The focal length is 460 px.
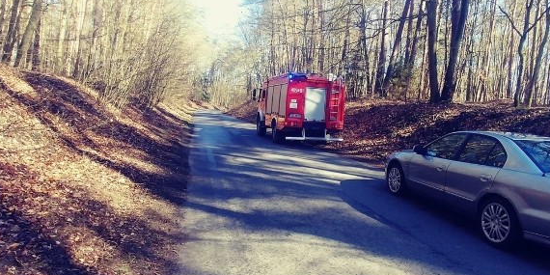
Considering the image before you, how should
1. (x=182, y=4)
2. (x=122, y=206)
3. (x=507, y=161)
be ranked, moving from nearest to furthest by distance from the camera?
(x=507, y=161) → (x=122, y=206) → (x=182, y=4)

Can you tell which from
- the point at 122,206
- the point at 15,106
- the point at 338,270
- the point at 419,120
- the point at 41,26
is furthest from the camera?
the point at 41,26

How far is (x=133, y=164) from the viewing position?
33.7 ft

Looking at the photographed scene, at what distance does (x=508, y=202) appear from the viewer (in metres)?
5.64

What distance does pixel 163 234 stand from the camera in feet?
20.0

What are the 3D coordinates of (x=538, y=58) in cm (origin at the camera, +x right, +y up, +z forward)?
(1019, 306, 1665)

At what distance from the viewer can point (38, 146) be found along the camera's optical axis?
8709 millimetres

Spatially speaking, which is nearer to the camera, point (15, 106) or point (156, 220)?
point (156, 220)

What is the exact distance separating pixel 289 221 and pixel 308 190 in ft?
7.04

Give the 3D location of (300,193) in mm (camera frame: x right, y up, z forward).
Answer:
(493, -1048, 8546)

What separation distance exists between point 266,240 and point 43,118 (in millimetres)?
7154

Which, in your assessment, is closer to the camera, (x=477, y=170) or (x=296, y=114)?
(x=477, y=170)

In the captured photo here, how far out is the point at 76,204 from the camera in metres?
6.46

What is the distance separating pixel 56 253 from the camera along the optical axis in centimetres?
491

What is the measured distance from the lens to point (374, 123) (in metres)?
18.7

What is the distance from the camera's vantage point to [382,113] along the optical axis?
63.2 ft

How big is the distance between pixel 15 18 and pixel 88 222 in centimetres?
1112

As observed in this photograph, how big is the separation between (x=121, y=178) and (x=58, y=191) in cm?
197

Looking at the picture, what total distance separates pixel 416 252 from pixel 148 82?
2019 centimetres

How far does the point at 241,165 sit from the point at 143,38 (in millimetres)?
9031

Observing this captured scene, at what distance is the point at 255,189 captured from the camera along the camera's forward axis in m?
8.88

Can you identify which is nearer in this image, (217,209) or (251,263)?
(251,263)

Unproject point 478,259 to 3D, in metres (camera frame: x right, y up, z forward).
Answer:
(2.46, -1.48, 5.32)
